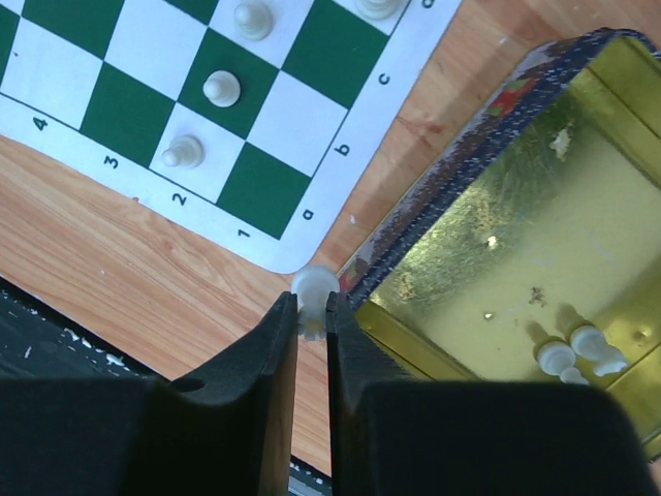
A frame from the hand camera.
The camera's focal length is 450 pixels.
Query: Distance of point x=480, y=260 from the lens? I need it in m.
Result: I'd estimate 0.233 meters.
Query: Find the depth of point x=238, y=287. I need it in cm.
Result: 24.5 centimeters from the camera.
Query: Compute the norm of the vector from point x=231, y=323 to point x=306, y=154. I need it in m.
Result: Looks like 0.105 meters.
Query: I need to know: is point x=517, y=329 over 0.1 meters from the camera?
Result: Yep
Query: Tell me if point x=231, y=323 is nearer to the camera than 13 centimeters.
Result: Nope
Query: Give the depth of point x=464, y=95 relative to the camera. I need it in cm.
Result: Looks like 20.9 centimeters.
